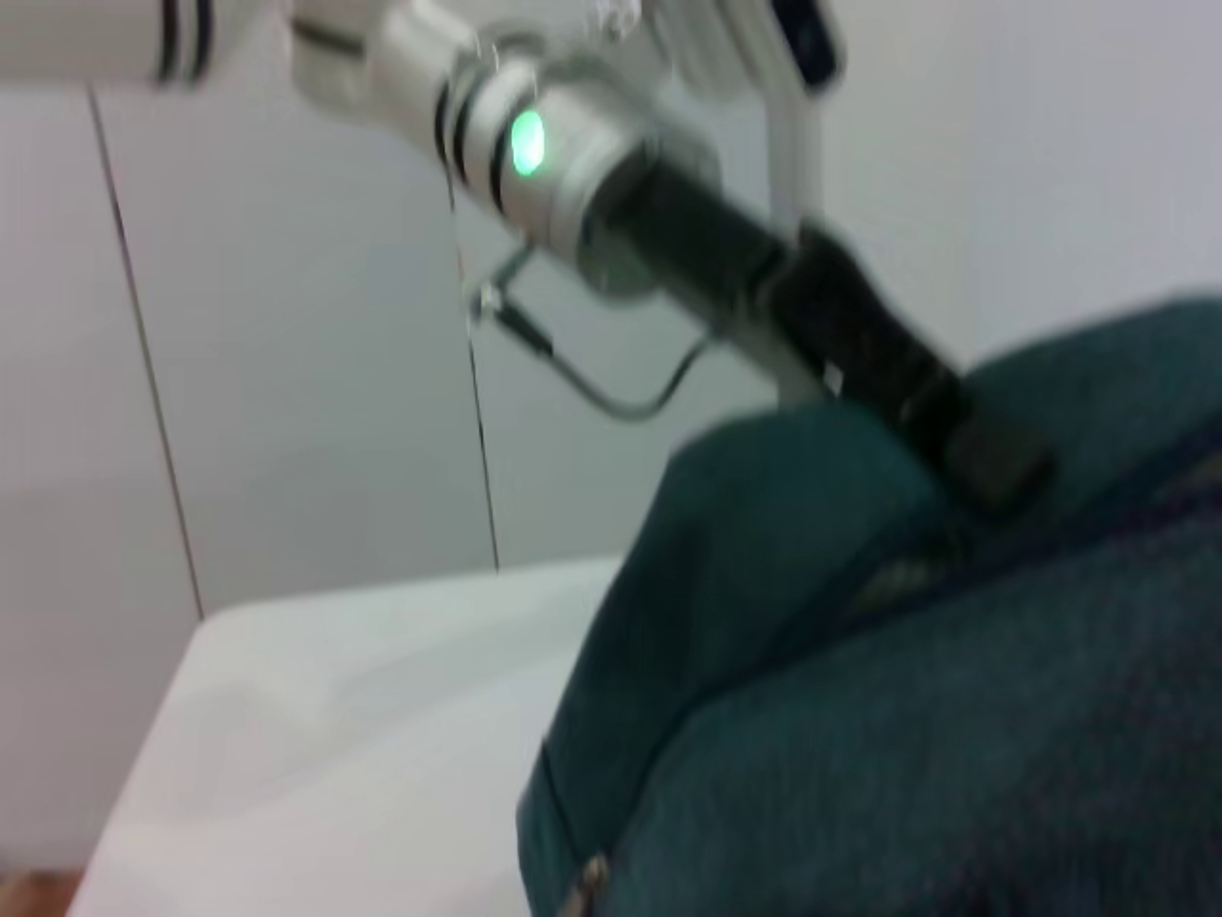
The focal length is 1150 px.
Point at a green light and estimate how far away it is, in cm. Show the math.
Location: (526, 138)
Edges: (527, 109), (527, 176)
Size in the image = 176 - 109 = 67 px
Actual size ≈ 2.4 cm
Distance = focal length * actual size / size in the image = 1150 * 2.4 / 67 = 41.2 cm
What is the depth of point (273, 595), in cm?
137.7
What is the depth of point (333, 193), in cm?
122.9
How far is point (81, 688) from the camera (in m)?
1.410
